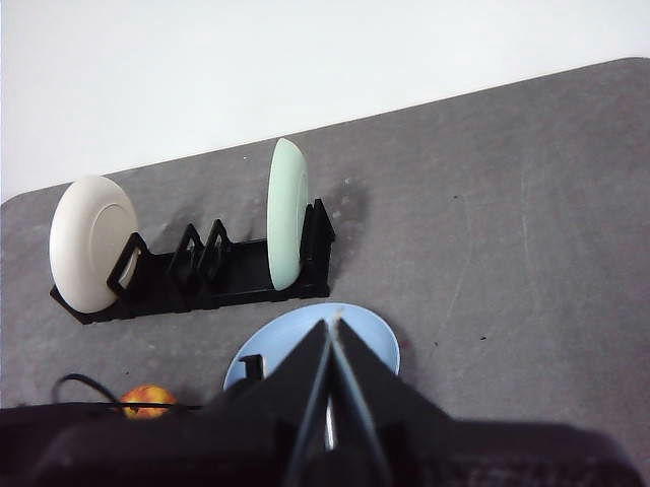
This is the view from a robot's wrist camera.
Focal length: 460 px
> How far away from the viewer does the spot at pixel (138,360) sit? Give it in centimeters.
63.1 centimeters.
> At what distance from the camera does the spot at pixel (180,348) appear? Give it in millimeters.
625 millimeters.
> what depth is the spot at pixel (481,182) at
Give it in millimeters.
682 millimeters.
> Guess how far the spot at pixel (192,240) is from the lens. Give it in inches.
28.7 inches.
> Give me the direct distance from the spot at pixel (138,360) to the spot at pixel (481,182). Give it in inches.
21.7 inches.
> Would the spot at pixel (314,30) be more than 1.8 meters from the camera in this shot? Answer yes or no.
No.
